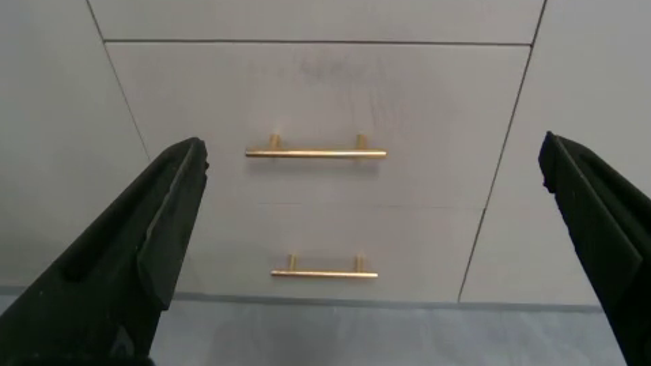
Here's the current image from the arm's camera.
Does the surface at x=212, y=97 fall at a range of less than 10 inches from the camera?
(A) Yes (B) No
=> (B) No
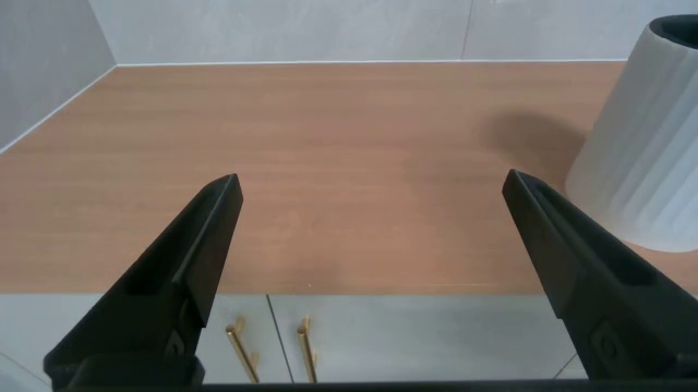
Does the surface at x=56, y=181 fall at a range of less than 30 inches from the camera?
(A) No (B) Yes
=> (B) Yes
